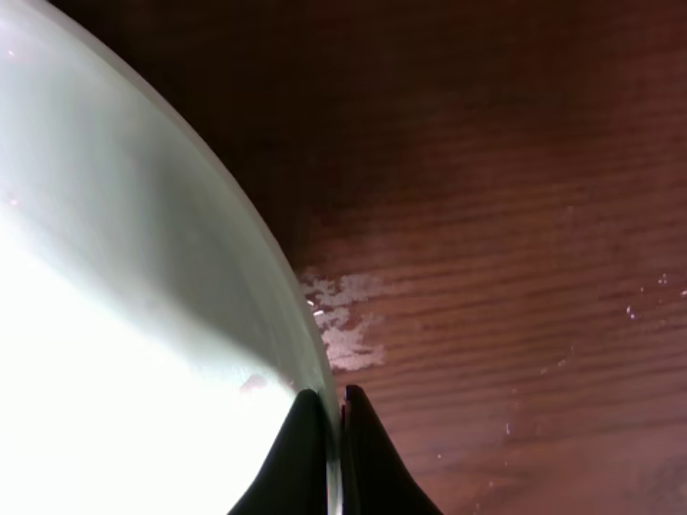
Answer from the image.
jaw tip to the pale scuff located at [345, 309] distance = 4.5 cm
